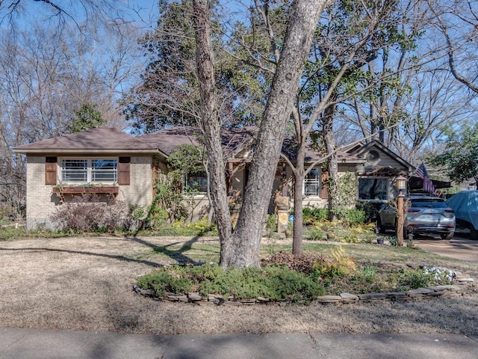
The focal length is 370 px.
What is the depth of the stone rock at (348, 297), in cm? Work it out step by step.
Edges: (340, 296), (358, 296)
True size ≈ 24.1 cm
Apparent size = 358 - 340 = 18 px
Distance = focal length × true size / apparent size = 370 × 24.1 / 18 = 495.4 cm
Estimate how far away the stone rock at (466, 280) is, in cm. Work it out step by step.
Edges: (456, 280), (473, 280)
True size ≈ 28.8 cm
Apparent size = 473 - 456 = 17 px
Distance = focal length × true size / apparent size = 370 × 28.8 / 17 = 626.8 cm
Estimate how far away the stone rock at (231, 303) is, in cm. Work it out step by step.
Edges: (222, 303), (241, 303)
True size ≈ 26.0 cm
Apparent size = 241 - 222 = 19 px
Distance = focal length × true size / apparent size = 370 × 26.0 / 19 = 506.3 cm
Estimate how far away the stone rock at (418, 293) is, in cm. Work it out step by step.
Edges: (408, 294), (430, 289)
True size ≈ 33.6 cm
Apparent size = √((430 - 408)² + (294 - 289)²) = 23 px
Distance = focal length × true size / apparent size = 370 × 33.6 / 23 = 540.5 cm
